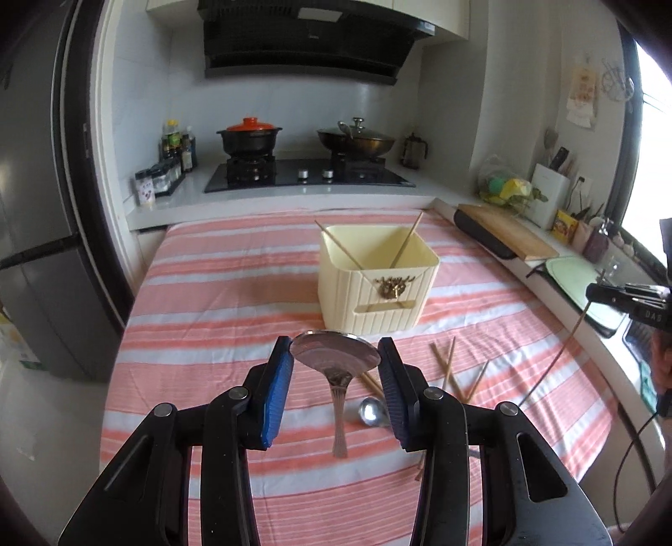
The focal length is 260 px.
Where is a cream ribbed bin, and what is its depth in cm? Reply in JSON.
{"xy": [353, 304], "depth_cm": 35.3}
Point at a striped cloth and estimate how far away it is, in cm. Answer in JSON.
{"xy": [225, 287], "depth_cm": 45.7}
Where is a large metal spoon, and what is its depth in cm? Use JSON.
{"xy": [341, 357], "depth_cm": 10.3}
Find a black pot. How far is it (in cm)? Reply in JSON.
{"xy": [250, 139], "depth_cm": 78.9}
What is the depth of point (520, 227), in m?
0.69
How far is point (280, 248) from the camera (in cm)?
57.8
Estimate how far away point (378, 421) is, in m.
0.28
